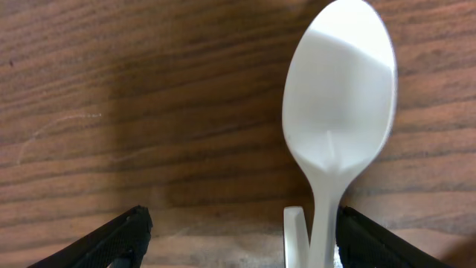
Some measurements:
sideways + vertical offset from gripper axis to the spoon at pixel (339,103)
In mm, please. Move 37 millimetres right and 44 millimetres up.
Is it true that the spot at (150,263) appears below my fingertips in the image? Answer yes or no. Yes.
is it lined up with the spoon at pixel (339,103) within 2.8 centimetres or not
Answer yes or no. no
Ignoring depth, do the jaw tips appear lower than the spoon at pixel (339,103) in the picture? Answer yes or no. Yes.
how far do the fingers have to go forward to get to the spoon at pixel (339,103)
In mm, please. 12 millimetres along the approach axis.
